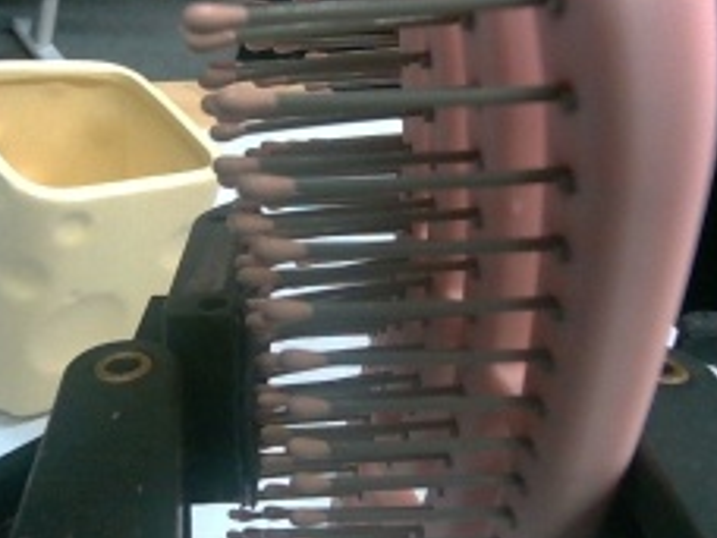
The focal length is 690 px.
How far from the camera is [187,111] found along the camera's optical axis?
525 mm

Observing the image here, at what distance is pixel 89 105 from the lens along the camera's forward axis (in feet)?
0.86

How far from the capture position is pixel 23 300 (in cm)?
20.9

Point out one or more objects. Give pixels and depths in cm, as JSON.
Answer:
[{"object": "cup", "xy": [51, 228], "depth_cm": 19.5}]

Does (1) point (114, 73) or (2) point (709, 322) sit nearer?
(1) point (114, 73)

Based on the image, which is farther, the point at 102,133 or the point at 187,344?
the point at 102,133

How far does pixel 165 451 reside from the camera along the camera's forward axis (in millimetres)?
62

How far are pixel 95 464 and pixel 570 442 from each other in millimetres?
44

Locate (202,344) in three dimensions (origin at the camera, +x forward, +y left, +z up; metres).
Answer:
(0.080, 0.019, -0.009)

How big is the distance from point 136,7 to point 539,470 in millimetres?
2351

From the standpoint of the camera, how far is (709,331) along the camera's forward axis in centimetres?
31.2

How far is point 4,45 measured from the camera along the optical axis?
1.65 m

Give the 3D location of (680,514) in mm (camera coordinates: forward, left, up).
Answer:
(61, -27, -20)

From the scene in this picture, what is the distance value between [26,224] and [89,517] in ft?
0.53

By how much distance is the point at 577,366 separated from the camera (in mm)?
64

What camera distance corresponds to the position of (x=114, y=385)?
72mm

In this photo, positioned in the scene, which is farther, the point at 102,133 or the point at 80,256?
the point at 102,133
